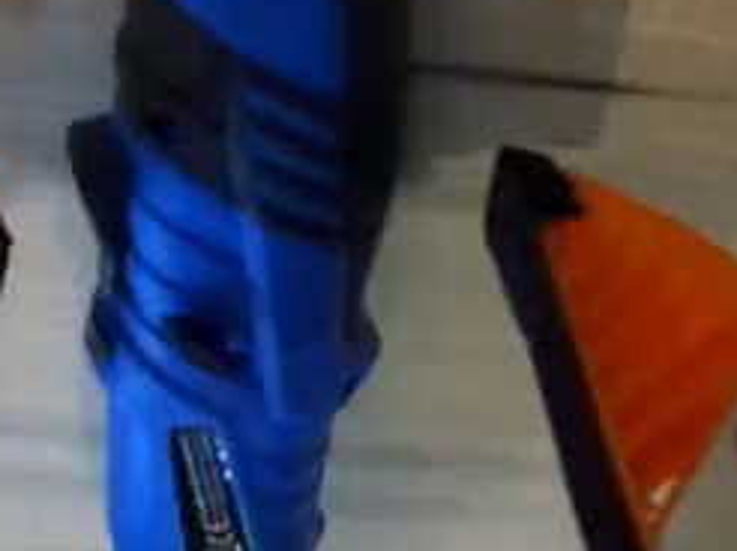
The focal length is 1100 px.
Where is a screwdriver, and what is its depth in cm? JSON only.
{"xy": [241, 121], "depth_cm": 17.5}
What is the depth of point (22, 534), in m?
0.290
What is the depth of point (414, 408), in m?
0.266
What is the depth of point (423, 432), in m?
0.270
